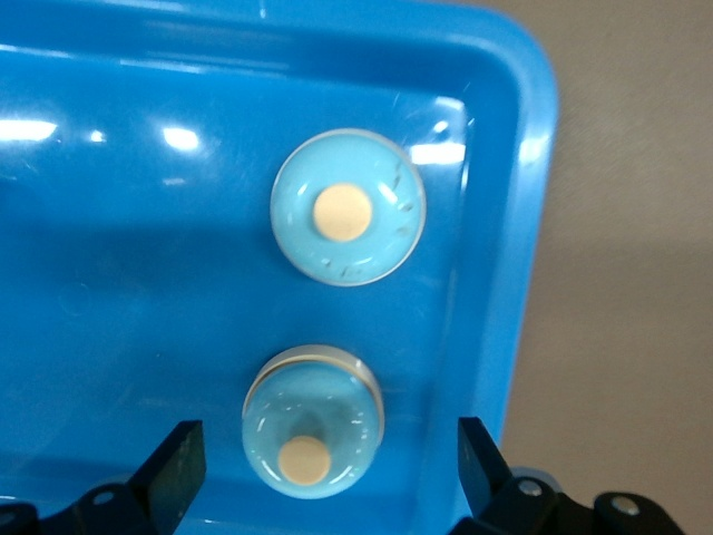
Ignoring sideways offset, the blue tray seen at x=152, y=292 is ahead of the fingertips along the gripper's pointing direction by 40 mm.
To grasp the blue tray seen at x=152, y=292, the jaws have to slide left.
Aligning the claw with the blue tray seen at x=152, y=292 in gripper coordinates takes 84 mm to the left and 45 mm up.
